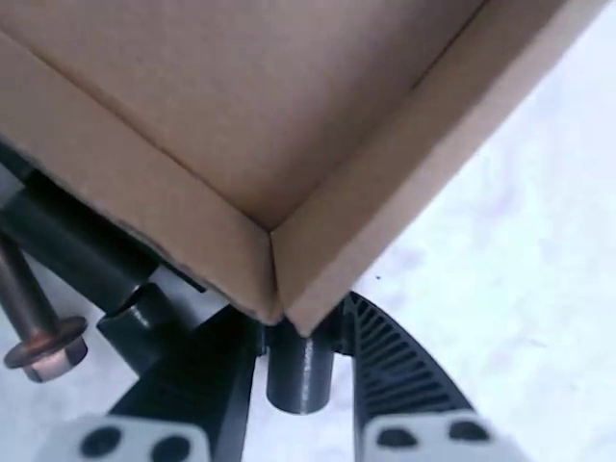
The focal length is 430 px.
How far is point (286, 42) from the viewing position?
107 mm

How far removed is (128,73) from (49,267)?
2.08 inches

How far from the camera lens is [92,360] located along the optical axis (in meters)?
0.135

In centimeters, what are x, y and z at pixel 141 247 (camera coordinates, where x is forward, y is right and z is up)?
(11.7, -4.7, -0.4)

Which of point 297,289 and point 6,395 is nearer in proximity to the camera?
point 297,289

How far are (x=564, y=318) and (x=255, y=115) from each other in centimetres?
11.0

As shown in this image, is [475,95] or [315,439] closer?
[475,95]

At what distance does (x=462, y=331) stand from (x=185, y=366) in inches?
3.28

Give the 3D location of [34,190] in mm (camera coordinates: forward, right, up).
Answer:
(107, -70, 10)

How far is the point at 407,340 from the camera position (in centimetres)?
10.5

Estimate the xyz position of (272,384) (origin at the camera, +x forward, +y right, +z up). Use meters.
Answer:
(0.119, -0.012, -0.042)

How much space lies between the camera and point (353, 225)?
0.271ft

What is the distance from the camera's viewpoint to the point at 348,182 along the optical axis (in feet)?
0.329

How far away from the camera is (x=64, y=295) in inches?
5.02

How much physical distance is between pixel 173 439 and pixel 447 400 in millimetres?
51

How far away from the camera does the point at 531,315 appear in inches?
5.25

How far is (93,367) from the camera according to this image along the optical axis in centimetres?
13.5

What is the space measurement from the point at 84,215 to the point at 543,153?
122 mm

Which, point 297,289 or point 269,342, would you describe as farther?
point 269,342

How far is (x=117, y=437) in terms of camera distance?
7.4 centimetres
